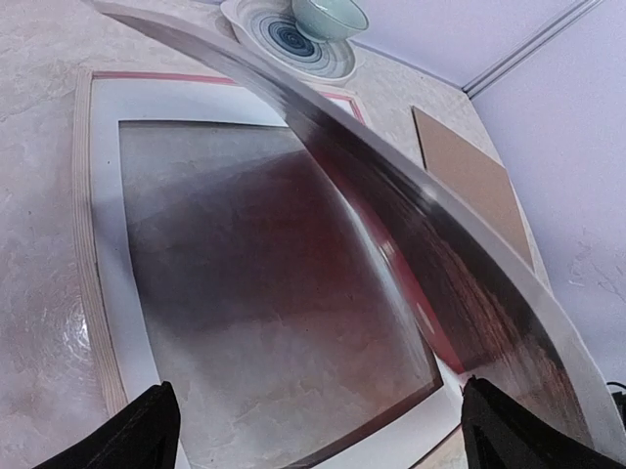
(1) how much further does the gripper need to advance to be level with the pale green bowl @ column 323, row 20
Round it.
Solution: 0.41 metres forward.
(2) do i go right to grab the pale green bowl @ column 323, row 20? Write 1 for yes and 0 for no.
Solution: 1
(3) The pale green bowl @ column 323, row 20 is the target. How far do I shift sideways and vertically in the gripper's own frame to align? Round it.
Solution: 0.01 metres right / 0.17 metres up.
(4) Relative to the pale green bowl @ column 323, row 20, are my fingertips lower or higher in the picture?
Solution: Lower.
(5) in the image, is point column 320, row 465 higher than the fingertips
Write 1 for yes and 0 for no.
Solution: 0.
